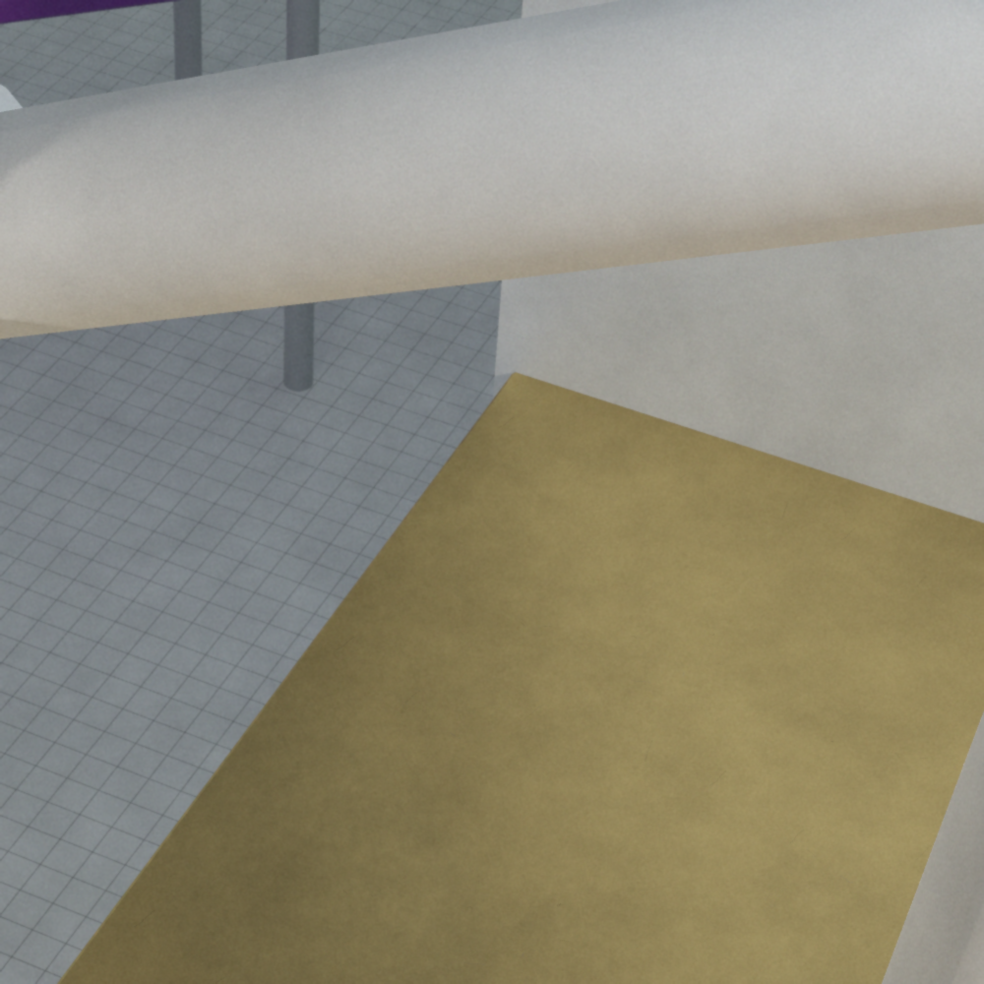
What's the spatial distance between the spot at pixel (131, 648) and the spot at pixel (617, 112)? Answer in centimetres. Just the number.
162.0

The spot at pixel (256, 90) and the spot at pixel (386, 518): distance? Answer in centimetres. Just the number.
165.7

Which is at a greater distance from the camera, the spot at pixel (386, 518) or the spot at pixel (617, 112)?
spot at pixel (386, 518)

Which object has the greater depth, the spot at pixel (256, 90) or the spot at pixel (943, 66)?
spot at pixel (256, 90)

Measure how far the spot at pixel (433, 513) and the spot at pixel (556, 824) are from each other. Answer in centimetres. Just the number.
21.9

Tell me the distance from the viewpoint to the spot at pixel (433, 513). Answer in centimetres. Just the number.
133.5

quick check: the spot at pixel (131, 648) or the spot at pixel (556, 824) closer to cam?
spot at pixel (556, 824)

